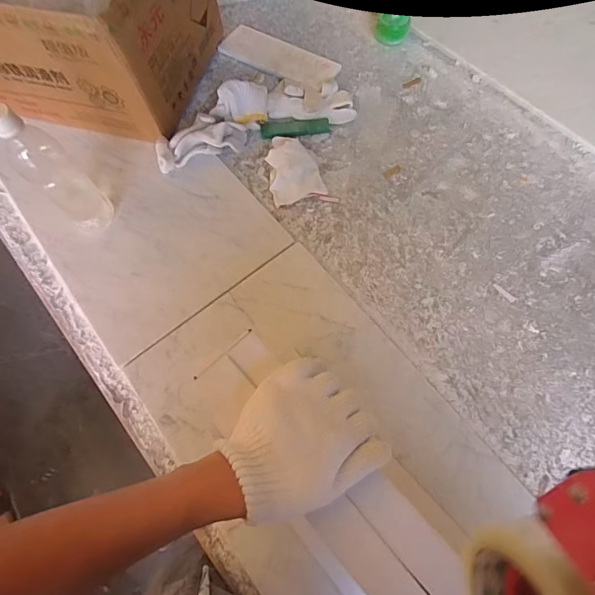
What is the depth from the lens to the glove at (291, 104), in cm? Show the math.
Opposite edges: (212, 108), (357, 113)
True size across the line of sight: about 24.1 cm
Apparent size = sqrt((357 - 212)^2 + (113 - 108)^2) = 145 px
Focal length: about 400 px
Distance = focal length * true size / apparent size = 400 * 24.1 / 145 = 66.5 cm
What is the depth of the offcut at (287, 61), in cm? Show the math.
Opposite edges: (226, 37), (333, 79)
True size across the line of sight: about 21.0 cm
Apparent size = sqrt((333 - 226)^2 + (79 - 37)^2) = 115 px
Distance = focal length * true size / apparent size = 400 * 21.0 / 115 = 73.0 cm
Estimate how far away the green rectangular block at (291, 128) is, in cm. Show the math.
Opposite edges: (260, 130), (330, 125)
True size across the line of sight: about 11.7 cm
Apparent size = sqrt((330 - 260)^2 + (130 - 125)^2) = 70 px
Distance = focal length * true size / apparent size = 400 * 11.7 / 70 = 66.9 cm
